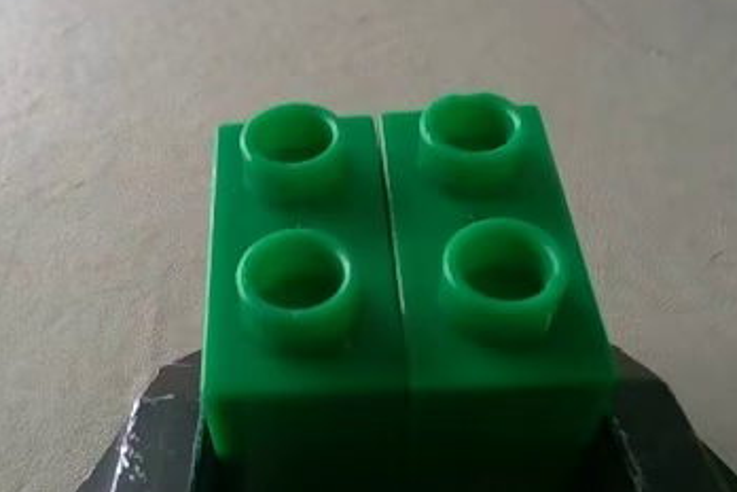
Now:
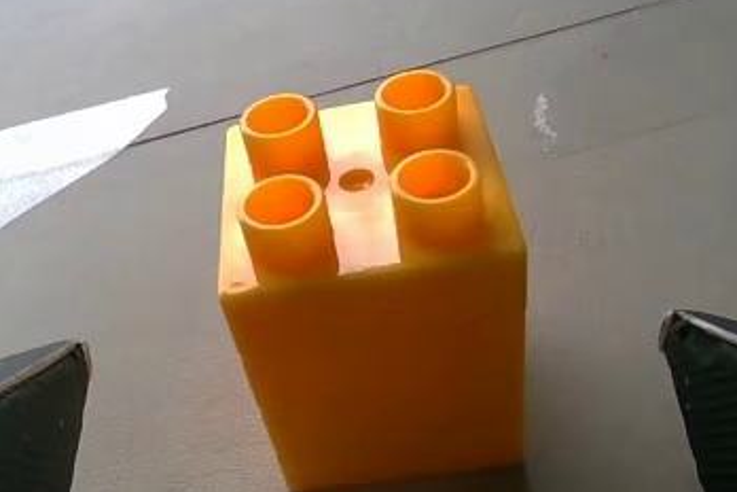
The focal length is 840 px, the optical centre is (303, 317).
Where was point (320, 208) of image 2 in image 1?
moved
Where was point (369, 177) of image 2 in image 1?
moved
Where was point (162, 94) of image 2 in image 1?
out of view
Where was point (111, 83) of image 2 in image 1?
out of view
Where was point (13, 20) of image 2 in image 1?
out of view
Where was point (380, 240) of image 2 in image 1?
moved
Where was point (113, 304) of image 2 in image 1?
out of view
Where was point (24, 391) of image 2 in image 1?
on the gripper
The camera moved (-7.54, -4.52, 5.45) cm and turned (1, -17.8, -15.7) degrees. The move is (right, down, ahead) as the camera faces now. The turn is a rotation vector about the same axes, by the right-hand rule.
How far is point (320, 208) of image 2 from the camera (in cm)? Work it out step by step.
In image 1: it moved, so can't triangulate
Estimated depth ≈ 8.7 cm
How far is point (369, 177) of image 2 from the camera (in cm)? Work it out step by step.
In image 1: it moved, so can't triangulate
Estimated depth ≈ 9.8 cm
